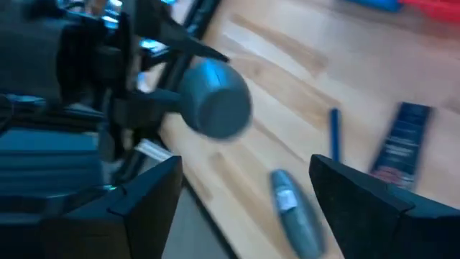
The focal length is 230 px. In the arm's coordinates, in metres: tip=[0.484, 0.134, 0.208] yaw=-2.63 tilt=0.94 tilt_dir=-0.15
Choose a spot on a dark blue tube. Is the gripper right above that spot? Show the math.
Dark blue tube: at (402, 147)
Where the gripper would land: (378, 168)
Offset right in the image ≈ 0.024 m
Offset up in the image ≈ 0.020 m
Image right, in the arm's axes = (cos(yaw), sin(yaw)) = (cos(-2.63), sin(-2.63)) = (-0.872, -0.490)
Image up, in the arm's axes = (-sin(yaw), cos(yaw)) = (0.490, -0.872)
Move = offset right × image right + offset up × image up = 0.024 × (-0.872, -0.490) + 0.020 × (0.490, -0.872) = (-0.011, -0.029) m
Target = tip + move = (0.484, 0.134) + (-0.011, -0.029) = (0.473, 0.105) m
Distance to move = √((-0.011)² + (-0.029)²) = 0.031 m
Lined up (within 0.02 m)? 0.031 ≥ 0.02, so no
